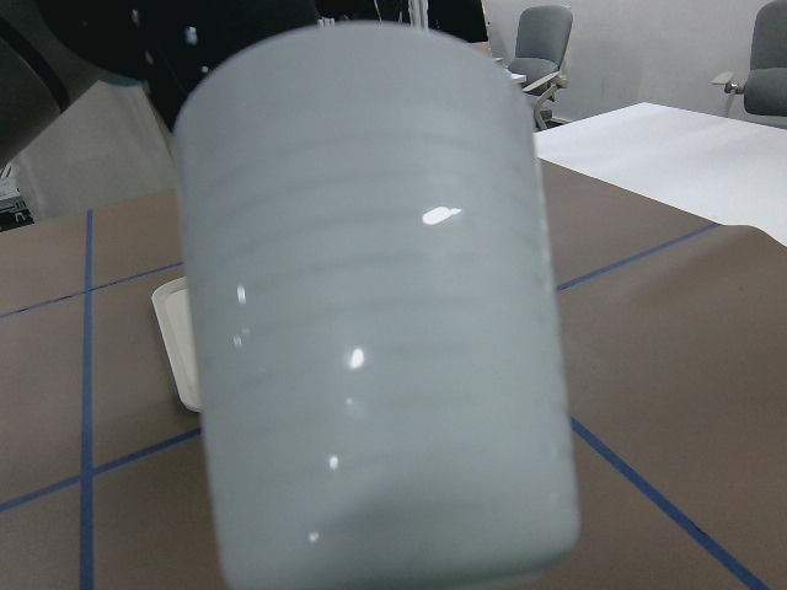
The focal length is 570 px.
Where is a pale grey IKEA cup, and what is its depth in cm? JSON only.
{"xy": [386, 418], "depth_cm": 8.8}
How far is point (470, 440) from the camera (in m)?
0.09
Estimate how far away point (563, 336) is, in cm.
60.2
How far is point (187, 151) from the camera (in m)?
0.11
